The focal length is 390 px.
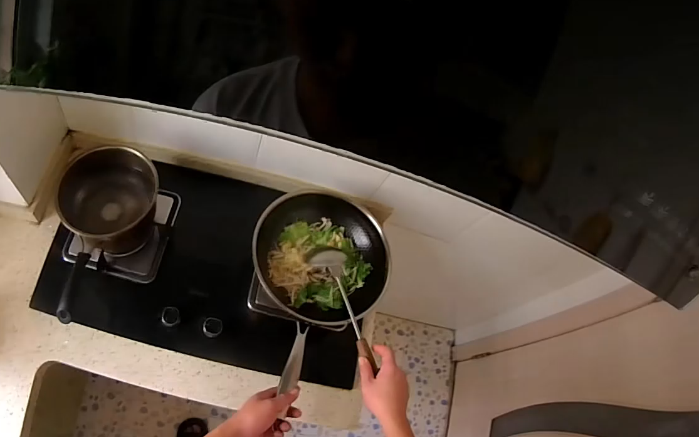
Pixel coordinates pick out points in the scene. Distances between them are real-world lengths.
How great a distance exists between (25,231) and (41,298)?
0.662ft

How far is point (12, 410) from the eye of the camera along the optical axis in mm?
497

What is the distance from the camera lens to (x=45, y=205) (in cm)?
73.0

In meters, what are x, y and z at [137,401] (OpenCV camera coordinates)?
(-0.802, 0.715, 1.222)

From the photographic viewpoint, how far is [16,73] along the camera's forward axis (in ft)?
3.07

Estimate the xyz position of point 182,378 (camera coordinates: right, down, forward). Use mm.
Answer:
(-334, 331, 694)

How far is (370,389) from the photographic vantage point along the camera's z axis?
0.60m

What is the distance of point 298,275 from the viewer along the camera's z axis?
795 mm

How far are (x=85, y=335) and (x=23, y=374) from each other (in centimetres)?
17.7

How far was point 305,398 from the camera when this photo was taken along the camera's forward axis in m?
0.78

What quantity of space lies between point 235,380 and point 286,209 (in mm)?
384

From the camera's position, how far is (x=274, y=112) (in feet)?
1.45

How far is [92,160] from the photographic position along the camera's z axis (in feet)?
2.27

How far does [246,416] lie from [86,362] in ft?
1.34

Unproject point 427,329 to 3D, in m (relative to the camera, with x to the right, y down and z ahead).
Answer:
(0.433, 0.569, 1.983)

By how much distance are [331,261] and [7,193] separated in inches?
29.12

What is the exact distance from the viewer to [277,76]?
455mm
